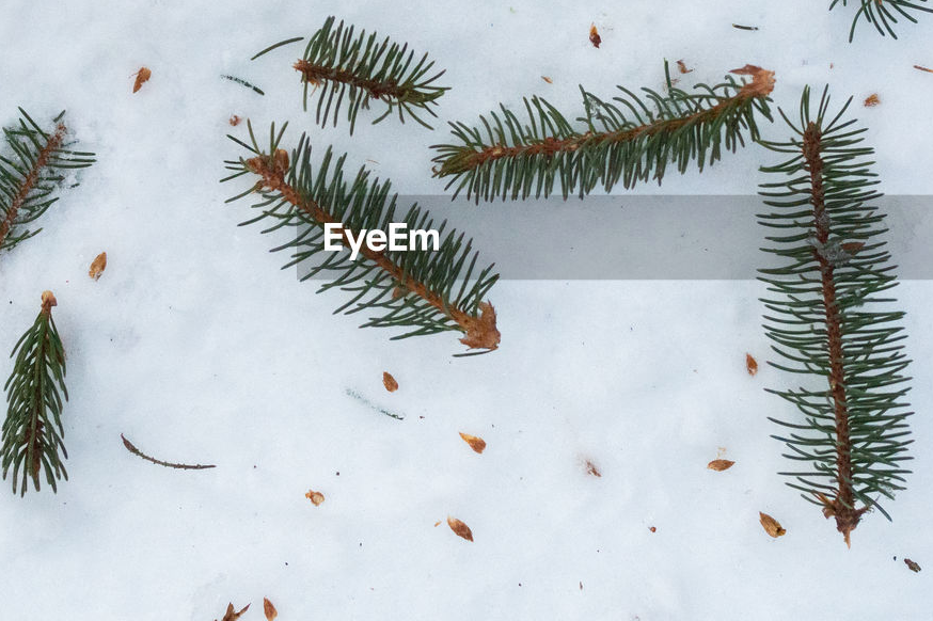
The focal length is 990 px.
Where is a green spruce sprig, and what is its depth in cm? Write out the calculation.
Position in the image: (834, 318)
Edges: (805, 88), (847, 539)
Apparent size = sqrt((847 - 805)**2 + (539 - 88)**2) = 453 px
Physical size ~ 12.8 cm
Depth = focal length * physical size / apparent size = 990 * 12.8 / 453 = 28.0 cm
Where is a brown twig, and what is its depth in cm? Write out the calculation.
Position in the image: (407, 284)
Edges: (251, 158), (496, 347)
Apparent size = sqrt((496 - 251)**2 + (347 - 158)**2) = 309 px
Physical size ~ 8.3 cm
Depth = focal length * physical size / apparent size = 990 * 8.3 / 309 = 26.6 cm
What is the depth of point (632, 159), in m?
0.27
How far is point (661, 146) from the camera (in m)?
0.27
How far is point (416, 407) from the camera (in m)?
0.32
